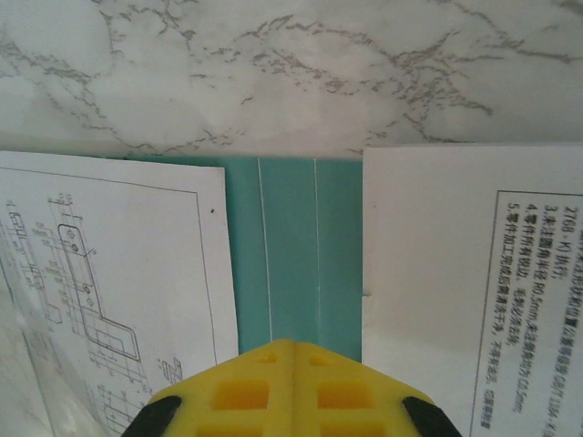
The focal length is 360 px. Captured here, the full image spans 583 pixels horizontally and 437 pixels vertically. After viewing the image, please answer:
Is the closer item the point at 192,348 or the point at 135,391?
the point at 192,348

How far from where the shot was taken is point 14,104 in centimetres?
18.2

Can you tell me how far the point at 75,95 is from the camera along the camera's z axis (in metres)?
0.154

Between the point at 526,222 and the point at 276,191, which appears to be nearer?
the point at 526,222

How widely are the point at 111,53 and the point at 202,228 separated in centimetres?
7.6

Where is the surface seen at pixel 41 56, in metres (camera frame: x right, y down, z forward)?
(-0.112, -0.074, 0.159)

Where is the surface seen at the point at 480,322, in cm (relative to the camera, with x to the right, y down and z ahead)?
(4.7, 2.5, 8.9)

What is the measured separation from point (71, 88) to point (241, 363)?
0.145 meters

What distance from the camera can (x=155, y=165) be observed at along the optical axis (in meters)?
0.139

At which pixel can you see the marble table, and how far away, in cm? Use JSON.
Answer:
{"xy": [273, 74], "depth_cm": 10.3}

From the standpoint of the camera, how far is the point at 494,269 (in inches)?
3.29

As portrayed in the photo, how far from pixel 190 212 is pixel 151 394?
119 mm

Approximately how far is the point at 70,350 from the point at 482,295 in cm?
24.9

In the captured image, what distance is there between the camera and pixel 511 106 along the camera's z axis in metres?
0.076

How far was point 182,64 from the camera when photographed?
11.9 centimetres

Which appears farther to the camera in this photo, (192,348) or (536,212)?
(192,348)

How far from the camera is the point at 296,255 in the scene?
11.6 cm

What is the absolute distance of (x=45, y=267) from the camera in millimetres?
216
